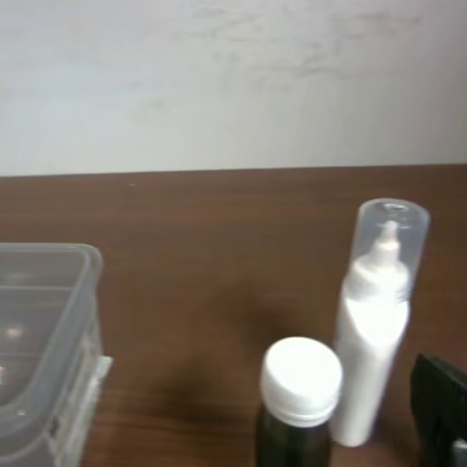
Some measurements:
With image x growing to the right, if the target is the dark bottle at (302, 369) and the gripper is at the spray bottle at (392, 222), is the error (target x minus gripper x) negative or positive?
negative

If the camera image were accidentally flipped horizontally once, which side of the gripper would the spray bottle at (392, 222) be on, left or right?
left

